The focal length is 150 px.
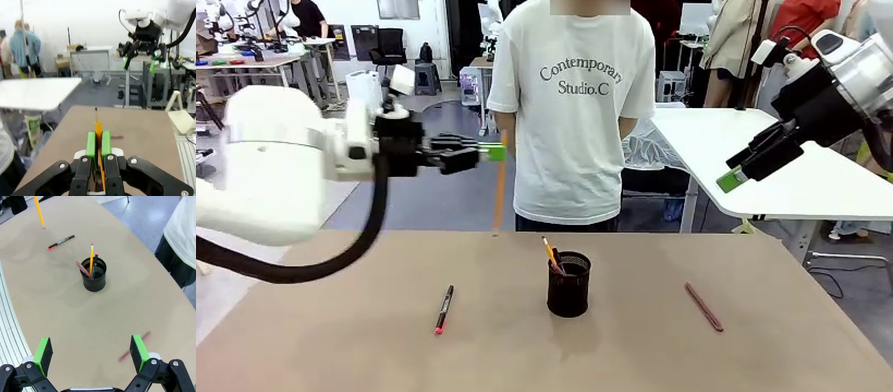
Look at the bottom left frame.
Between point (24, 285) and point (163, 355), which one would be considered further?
point (24, 285)

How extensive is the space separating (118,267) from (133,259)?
0.077m

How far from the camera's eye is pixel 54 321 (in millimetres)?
492

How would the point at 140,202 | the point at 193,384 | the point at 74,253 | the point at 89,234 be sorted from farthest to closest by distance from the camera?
the point at 140,202, the point at 89,234, the point at 74,253, the point at 193,384

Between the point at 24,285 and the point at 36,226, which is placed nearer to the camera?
the point at 24,285

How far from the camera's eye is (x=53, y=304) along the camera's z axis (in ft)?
1.689

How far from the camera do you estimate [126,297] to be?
0.519 metres

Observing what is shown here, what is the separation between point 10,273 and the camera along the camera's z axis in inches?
22.42

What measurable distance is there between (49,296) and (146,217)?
6.891ft

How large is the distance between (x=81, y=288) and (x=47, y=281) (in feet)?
0.457

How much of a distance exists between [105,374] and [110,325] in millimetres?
163

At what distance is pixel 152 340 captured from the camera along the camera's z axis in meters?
0.461

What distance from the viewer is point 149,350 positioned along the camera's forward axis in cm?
44.9

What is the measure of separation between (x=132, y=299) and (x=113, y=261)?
0.566 ft

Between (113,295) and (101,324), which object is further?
(113,295)

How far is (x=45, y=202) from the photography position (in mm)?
757

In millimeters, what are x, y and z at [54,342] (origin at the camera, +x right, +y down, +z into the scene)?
(-145, 163, 462)

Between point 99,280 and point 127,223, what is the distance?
1.820 metres

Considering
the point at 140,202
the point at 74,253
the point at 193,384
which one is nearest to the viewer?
the point at 193,384

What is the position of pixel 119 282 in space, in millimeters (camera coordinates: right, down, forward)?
(80, -44, 542)

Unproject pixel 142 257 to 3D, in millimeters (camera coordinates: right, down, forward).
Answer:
(185, -152, 582)

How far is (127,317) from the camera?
0.492 m

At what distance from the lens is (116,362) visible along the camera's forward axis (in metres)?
0.438
